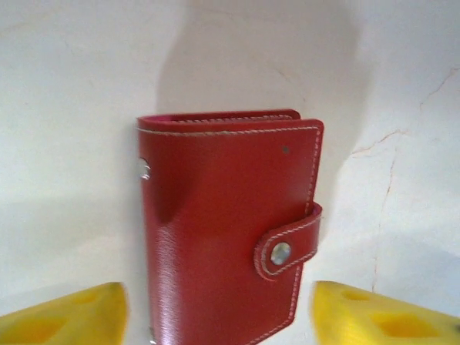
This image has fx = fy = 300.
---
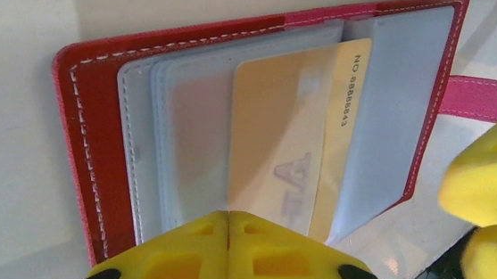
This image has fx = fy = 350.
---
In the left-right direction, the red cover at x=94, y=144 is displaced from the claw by 29mm to the left.
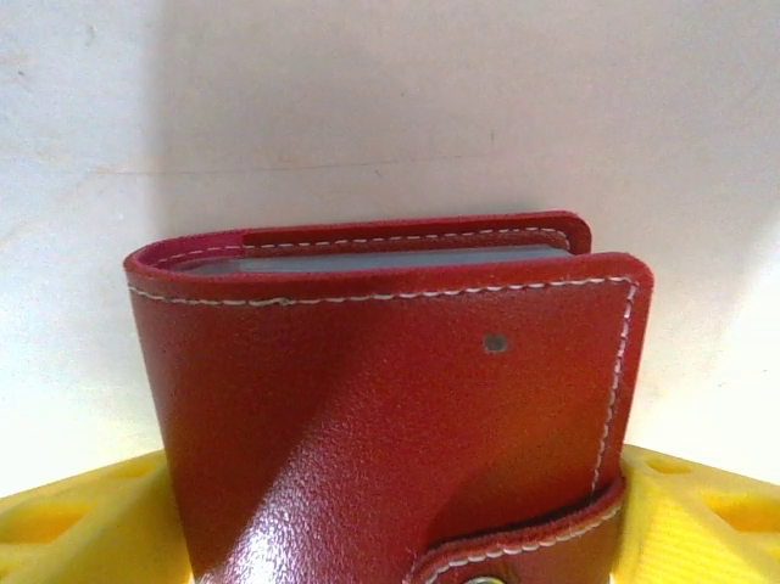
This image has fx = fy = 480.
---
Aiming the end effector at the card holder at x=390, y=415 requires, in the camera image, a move up.
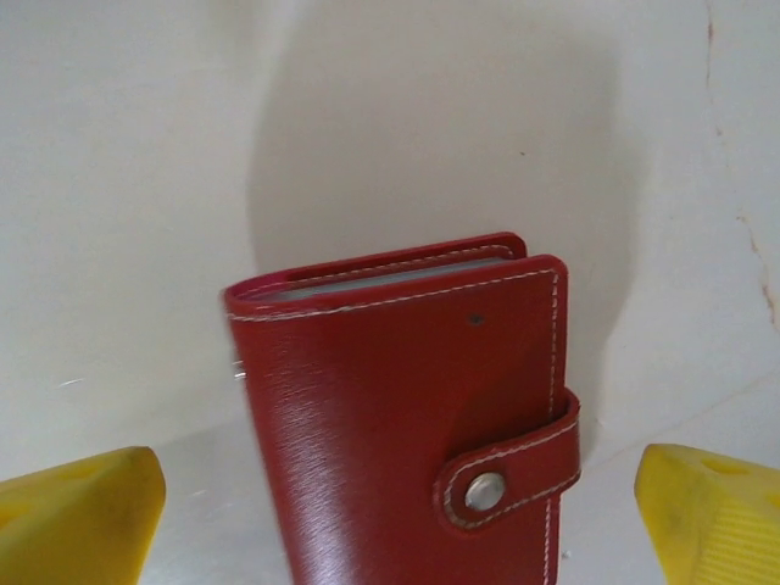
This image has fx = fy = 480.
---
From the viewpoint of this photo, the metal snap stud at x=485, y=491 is 110mm away.
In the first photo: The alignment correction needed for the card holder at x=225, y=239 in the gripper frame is 3mm to the right and 5mm up.
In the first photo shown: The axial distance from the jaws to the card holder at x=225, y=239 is 22mm.
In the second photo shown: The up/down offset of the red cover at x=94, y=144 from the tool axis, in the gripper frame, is 31mm up.
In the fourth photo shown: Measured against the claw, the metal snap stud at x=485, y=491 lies right.
